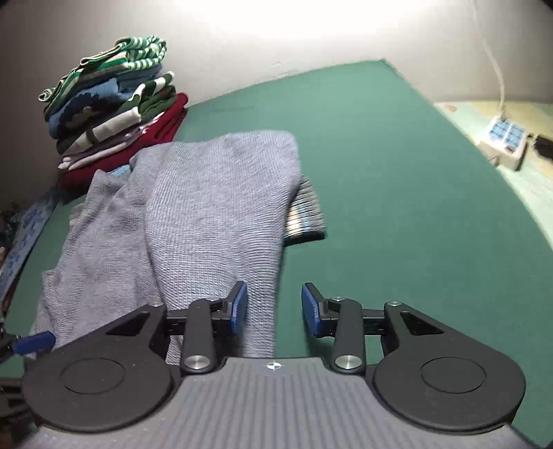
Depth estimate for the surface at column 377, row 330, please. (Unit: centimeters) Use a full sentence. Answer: From where the picture was taken, the surface at column 377, row 330 is about 9.4 centimetres away.
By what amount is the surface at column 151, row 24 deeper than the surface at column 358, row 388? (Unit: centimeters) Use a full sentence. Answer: Taking the surface at column 358, row 388 as the reference, the surface at column 151, row 24 is farther away by 33.7 centimetres.
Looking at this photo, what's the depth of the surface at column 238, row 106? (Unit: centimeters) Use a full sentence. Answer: The photo places the surface at column 238, row 106 at a depth of 44.6 centimetres.
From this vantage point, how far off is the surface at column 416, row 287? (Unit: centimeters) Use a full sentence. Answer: By my estimate, the surface at column 416, row 287 is 15.7 centimetres from the camera.
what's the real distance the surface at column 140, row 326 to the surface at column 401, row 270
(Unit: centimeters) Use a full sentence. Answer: In the real scene, the surface at column 140, row 326 and the surface at column 401, row 270 are separated by 16.6 centimetres, point to point.
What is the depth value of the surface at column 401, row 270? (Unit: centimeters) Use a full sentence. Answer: The photo places the surface at column 401, row 270 at a depth of 16.9 centimetres.
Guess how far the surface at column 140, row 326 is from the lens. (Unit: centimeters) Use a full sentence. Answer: The surface at column 140, row 326 lies at roughly 8.0 centimetres from the camera.
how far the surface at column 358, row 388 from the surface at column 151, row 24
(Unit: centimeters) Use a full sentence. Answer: As the crow flies, the surface at column 358, row 388 to the surface at column 151, row 24 is 64.4 centimetres.
